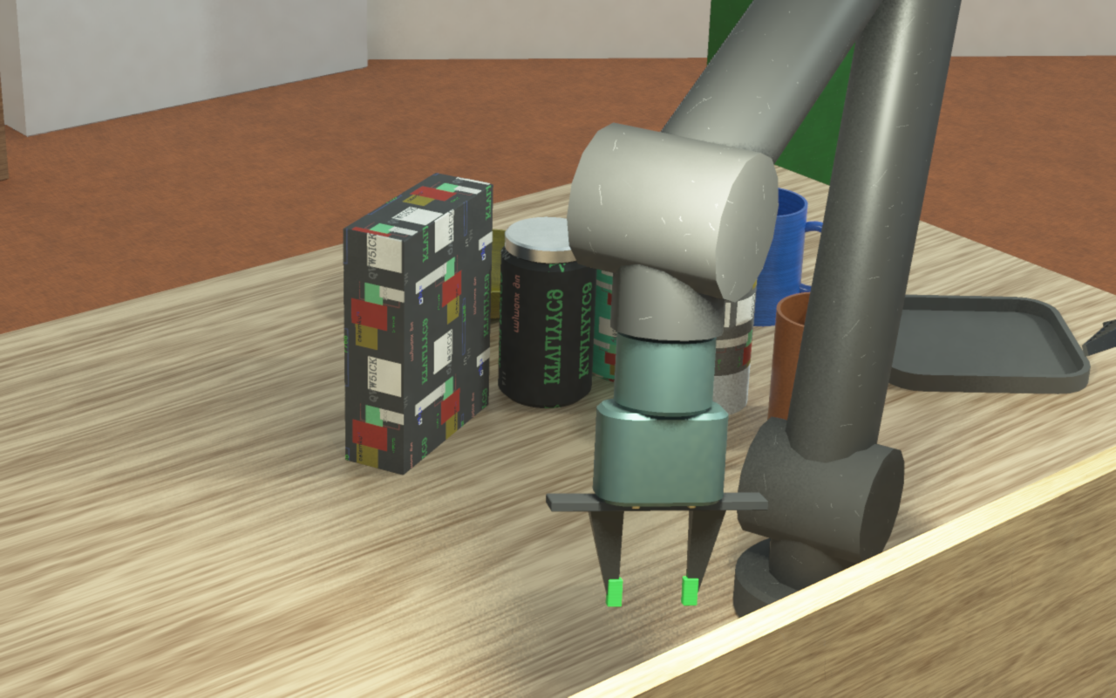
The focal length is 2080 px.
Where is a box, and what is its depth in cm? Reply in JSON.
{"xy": [417, 320], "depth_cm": 168.8}
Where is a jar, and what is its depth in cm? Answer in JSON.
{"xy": [545, 317], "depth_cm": 180.5}
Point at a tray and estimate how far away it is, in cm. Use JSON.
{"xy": [986, 346], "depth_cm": 199.4}
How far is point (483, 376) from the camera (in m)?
1.83
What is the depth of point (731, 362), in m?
1.83
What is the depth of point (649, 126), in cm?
460.7
